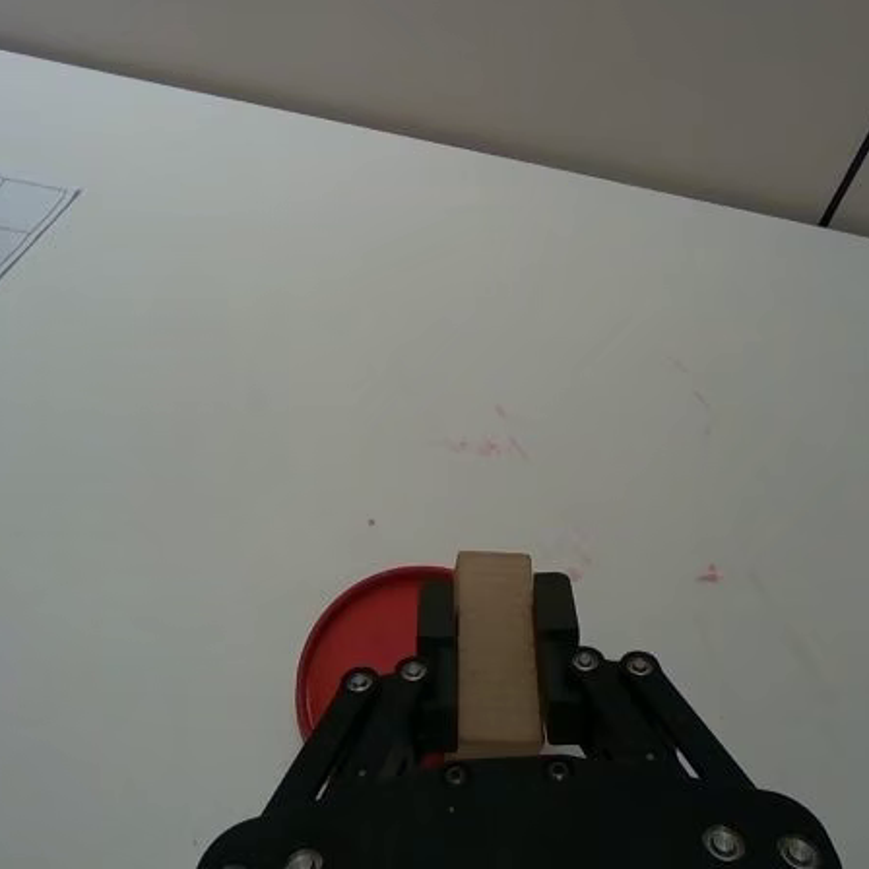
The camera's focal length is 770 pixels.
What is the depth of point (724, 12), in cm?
31.4
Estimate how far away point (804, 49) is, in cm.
31.6
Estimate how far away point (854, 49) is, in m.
0.31
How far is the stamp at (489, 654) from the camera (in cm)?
15.8
